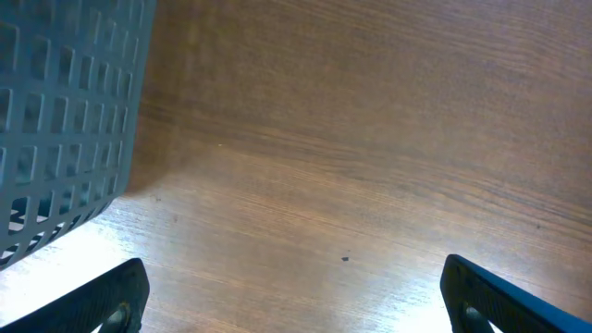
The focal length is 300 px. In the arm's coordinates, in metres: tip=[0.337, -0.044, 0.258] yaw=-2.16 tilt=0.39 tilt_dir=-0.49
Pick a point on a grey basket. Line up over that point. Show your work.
Grey basket: pixel (55, 121)
Where the gripper would land: (305, 181)
Offset right in the picture ≈ -0.185 m
Offset up in the picture ≈ 0.058 m
Picture right, in the arm's axes = (cos(yaw), sin(yaw)) = (cos(-2.16), sin(-2.16)) = (-0.556, -0.831)
Picture up, in the arm's axes = (-sin(yaw), cos(yaw)) = (0.831, -0.556)
Move = offset right × picture right + offset up × picture up = -0.185 × (-0.556, -0.831) + 0.058 × (0.831, -0.556) = (0.151, 0.121) m
New position = tip + move = (0.337, -0.044) + (0.151, 0.121) = (0.488, 0.077) m
Length of the move = √(0.151² + 0.121²) = 0.193 m
Already lined up (within 0.02 m)? 0.193 ≥ 0.02, so no
